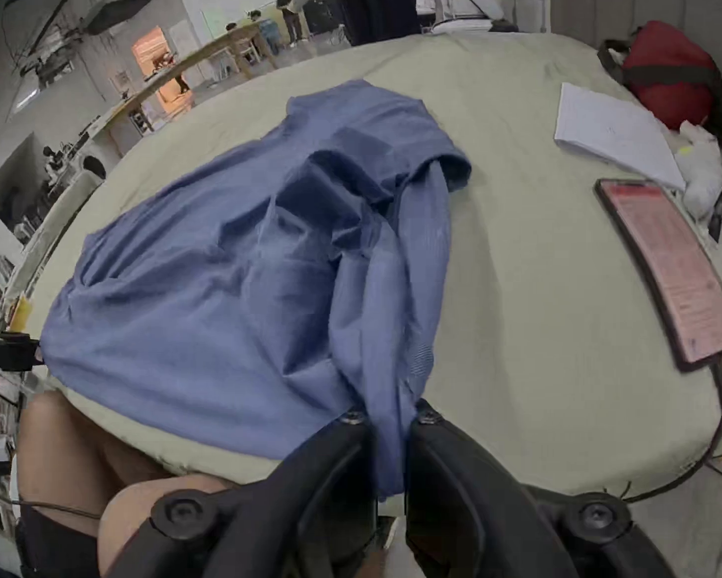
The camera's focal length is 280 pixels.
What depth does the camera see the point at (629,290) at?
0.123 metres
From the camera's point of view, is the point at (486,386) or the point at (486,107) farther away?
The point at (486,107)
Nearer to camera: the point at (425,98), or the point at (218,81)?
The point at (425,98)
